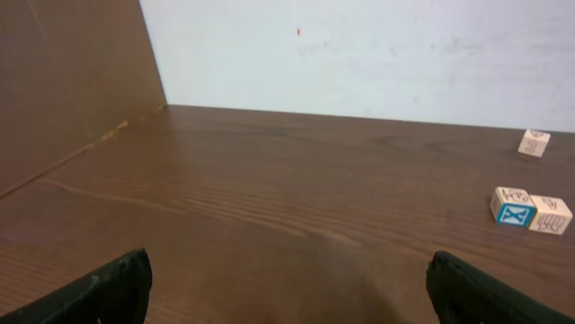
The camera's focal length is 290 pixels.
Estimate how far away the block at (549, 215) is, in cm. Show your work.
True span ≈ 3.8 cm
Endpoints: (547, 232), (552, 197)
Apparent span = √((552 - 547)² + (232 - 197)²) = 35 px
Depth = focal length × true span / apparent span = 290 × 3.8 / 35 = 31.5 cm
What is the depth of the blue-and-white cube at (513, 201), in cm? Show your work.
True span ≈ 4.2 cm
Endpoints: (510, 223), (515, 188)
Apparent span = √((515 - 510)² + (223 - 188)²) = 35 px
Depth = focal length × true span / apparent span = 290 × 4.2 / 35 = 34.8 cm
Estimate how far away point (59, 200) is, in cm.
42.0
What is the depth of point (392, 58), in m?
0.535
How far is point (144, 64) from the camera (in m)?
0.654
